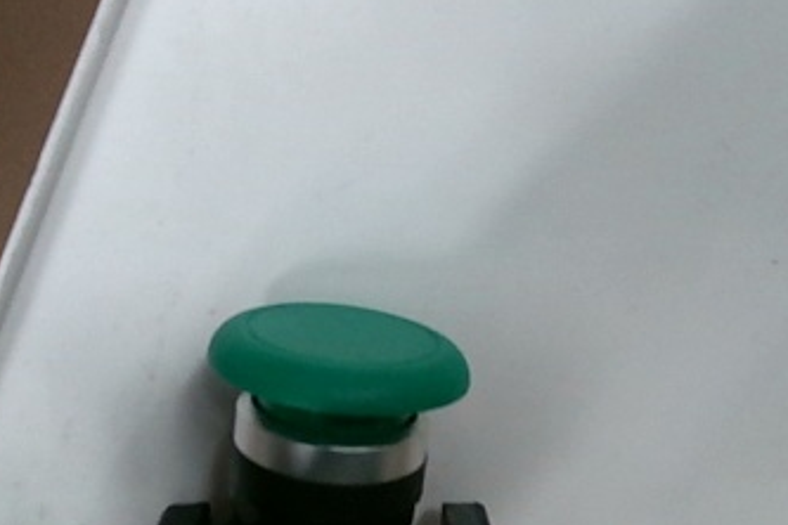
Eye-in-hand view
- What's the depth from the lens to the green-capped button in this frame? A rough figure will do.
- Maybe 5 inches.
